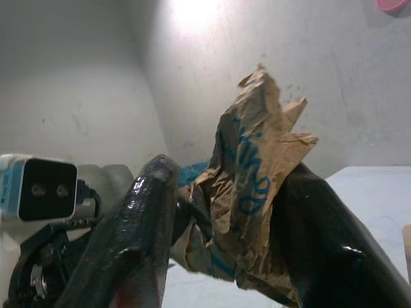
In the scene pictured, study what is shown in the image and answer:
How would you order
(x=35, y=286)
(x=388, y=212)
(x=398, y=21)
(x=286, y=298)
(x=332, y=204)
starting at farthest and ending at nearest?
(x=398, y=21) > (x=388, y=212) > (x=35, y=286) > (x=286, y=298) > (x=332, y=204)

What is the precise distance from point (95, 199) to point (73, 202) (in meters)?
0.032

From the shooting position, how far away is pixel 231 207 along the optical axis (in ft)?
0.257

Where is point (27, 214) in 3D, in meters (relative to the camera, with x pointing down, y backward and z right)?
(0.038, -0.161, -0.110)

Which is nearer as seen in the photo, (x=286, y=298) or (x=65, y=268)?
(x=286, y=298)

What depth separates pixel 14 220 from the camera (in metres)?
0.160

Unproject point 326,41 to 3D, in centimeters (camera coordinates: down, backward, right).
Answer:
(-36.0, -83.0, 39.2)

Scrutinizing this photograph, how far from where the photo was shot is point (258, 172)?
0.228ft

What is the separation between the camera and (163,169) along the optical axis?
77 mm

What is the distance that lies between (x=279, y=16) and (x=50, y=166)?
3.125 ft

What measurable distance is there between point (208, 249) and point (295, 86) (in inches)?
37.10

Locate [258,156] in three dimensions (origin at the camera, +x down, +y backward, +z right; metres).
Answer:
(0.001, -0.070, 0.015)

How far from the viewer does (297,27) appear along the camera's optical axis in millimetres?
872

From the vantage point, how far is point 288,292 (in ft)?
0.261

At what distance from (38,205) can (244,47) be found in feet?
3.450

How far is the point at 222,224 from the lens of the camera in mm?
84

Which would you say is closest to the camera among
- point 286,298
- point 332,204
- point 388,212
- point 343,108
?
point 332,204

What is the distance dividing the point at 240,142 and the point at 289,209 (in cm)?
2.2

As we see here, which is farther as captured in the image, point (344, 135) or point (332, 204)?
point (344, 135)

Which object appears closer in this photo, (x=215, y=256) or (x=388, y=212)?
(x=215, y=256)

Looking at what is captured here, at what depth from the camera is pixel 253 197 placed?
0.227ft

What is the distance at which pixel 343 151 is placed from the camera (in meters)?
0.885

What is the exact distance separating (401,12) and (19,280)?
92.5cm
